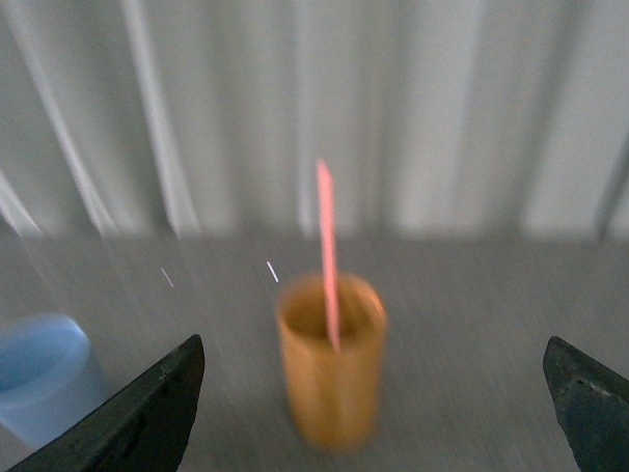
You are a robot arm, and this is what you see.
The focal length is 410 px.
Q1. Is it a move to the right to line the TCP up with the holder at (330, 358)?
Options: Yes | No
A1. No

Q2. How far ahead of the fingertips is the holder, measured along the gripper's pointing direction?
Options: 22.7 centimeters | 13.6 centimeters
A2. 13.6 centimeters

